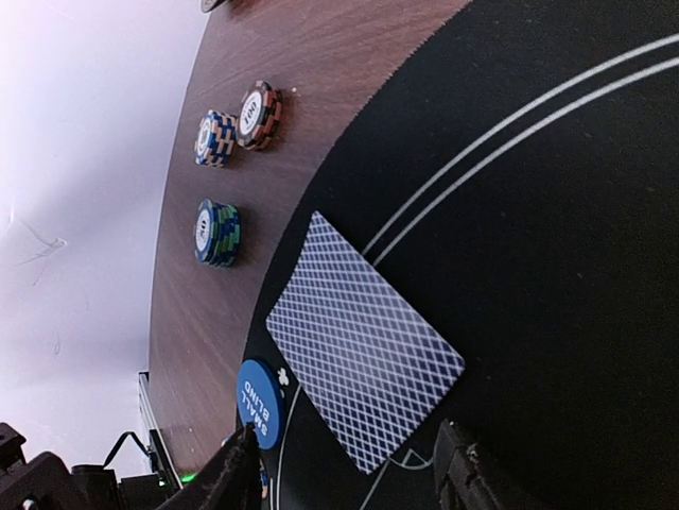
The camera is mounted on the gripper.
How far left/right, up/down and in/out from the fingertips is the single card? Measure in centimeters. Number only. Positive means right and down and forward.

[+0.5, -1.0, +3.7]

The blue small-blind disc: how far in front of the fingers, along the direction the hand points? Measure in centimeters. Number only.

6.2

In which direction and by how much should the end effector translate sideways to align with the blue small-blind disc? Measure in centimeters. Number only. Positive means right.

-4.5

